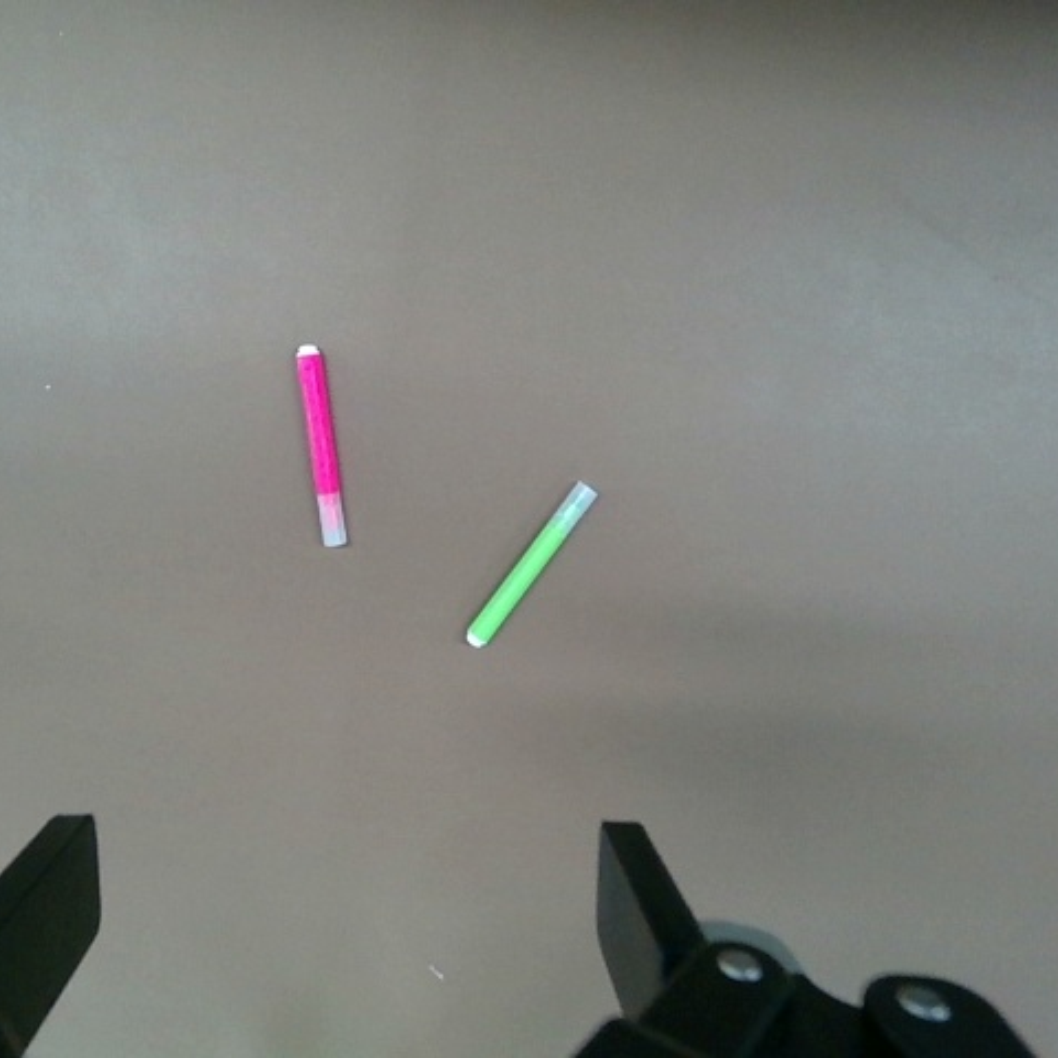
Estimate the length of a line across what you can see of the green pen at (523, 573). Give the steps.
Real span ~ 13.2 cm
Edge pixels: (471, 645), (588, 487)
Apparent span = sqrt((588 - 471)**2 + (645 - 487)**2) = 197 px
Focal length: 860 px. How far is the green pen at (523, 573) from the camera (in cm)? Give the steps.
Depth = focal length * real span / apparent span = 860 * 13.2 / 197 = 57.6 cm
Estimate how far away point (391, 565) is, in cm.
58.2
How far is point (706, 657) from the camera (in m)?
0.588
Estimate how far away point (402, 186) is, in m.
0.541
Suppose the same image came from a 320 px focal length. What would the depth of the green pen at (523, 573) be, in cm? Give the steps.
Depth = focal length * real span / apparent span = 320 * 13.2 / 197 = 21.4 cm
